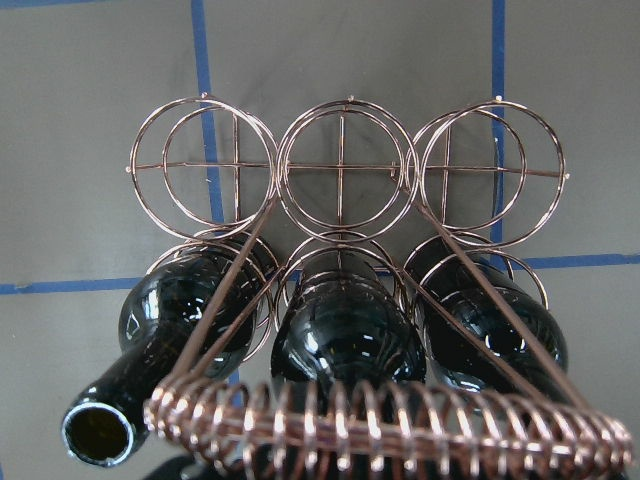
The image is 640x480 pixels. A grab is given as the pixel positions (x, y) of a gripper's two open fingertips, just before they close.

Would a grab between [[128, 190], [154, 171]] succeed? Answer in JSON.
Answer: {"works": true}

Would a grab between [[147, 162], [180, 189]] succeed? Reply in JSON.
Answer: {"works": false, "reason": "misses"}

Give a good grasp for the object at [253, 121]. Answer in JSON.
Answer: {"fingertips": [[140, 117], [167, 136]]}

